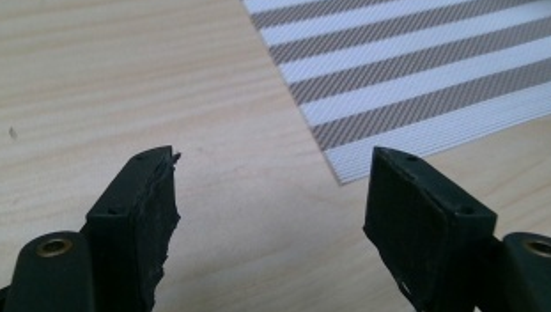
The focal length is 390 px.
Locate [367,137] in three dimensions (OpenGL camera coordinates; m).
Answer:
(0.035, 0.007, -0.151)

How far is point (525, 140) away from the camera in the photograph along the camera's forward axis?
0.159 metres

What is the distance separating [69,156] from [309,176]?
86mm

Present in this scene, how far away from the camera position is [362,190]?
13.9 cm

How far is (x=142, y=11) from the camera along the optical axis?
0.175 meters

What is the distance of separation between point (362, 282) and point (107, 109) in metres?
0.111

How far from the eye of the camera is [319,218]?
0.131 meters

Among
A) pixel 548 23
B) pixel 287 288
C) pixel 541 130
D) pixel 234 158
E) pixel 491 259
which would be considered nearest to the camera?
pixel 491 259

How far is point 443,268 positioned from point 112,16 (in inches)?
6.60

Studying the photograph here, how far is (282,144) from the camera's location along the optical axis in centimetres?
14.5

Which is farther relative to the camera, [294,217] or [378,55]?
[378,55]

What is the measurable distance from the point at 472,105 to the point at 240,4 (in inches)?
4.43

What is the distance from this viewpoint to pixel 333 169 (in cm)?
14.2

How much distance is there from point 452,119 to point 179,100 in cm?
10.9

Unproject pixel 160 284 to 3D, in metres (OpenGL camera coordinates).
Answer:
(-0.035, -0.039, -0.114)

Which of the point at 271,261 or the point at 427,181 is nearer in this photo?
the point at 427,181

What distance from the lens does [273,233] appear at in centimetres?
12.7

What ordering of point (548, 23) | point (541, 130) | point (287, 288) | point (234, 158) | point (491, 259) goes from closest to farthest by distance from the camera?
point (491, 259) < point (287, 288) < point (234, 158) < point (541, 130) < point (548, 23)

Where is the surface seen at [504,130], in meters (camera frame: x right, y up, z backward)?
(0.090, 0.010, -0.161)

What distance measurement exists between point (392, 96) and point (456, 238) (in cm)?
10.0

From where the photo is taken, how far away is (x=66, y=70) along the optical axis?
152 mm

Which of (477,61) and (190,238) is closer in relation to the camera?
(190,238)

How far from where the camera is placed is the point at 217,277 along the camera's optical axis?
117 mm
